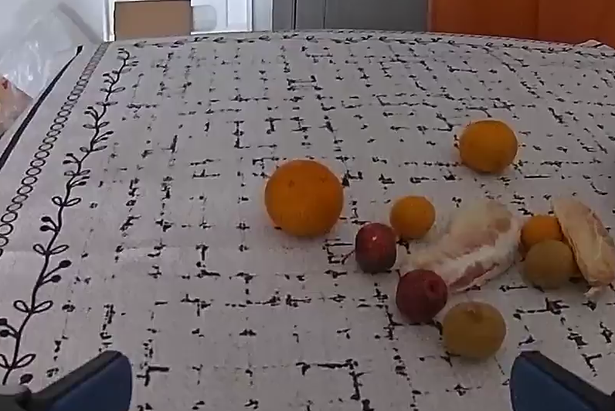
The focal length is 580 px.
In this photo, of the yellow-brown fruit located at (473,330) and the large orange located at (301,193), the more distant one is the large orange.
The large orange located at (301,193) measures 41 millimetres across.
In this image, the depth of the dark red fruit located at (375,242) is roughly 283 millimetres.
